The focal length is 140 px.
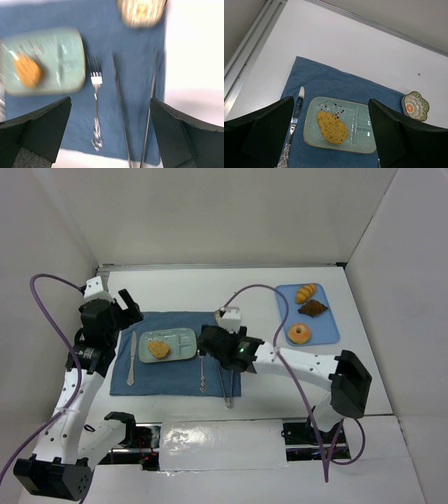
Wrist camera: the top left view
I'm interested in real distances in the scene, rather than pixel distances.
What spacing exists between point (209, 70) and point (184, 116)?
0.229 meters

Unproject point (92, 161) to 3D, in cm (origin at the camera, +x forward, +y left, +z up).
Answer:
(30.0, 5.0, -17.4)

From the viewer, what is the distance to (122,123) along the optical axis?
28.6cm

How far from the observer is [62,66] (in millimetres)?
312

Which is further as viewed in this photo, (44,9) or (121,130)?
(44,9)

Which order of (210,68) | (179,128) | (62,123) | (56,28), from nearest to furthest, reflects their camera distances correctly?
(179,128), (62,123), (210,68), (56,28)

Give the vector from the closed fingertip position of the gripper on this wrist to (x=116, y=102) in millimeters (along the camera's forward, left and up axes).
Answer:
(143, -8, -23)

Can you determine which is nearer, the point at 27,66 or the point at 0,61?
the point at 27,66

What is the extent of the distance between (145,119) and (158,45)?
0.505 ft

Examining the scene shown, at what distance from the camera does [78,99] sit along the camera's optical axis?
30.5cm

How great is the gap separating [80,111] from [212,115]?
0.268 meters

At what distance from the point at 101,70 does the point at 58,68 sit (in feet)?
0.334

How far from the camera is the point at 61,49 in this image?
1.025 ft

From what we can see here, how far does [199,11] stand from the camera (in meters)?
0.276

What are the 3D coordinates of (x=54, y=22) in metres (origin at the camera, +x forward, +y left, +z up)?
(0.325, 0.146, 0.144)

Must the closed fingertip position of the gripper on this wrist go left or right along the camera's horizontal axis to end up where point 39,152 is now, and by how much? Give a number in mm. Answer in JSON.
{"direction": "left", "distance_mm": 44}

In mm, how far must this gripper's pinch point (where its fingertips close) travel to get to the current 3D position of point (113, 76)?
151

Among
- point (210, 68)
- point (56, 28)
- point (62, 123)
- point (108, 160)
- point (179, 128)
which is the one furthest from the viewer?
point (56, 28)

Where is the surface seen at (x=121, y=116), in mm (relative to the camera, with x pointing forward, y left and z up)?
(286, -14, -69)

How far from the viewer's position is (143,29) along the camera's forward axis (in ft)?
0.936

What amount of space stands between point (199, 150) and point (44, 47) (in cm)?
35.1

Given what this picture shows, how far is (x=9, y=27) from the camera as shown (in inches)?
13.81

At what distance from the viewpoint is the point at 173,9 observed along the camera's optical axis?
0.938 feet

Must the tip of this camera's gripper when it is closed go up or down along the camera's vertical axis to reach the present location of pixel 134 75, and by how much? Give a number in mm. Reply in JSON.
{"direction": "up", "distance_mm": 35}

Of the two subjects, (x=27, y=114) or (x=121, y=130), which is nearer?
(x=27, y=114)

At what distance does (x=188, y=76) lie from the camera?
0.900 ft

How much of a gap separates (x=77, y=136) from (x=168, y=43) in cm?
28.0
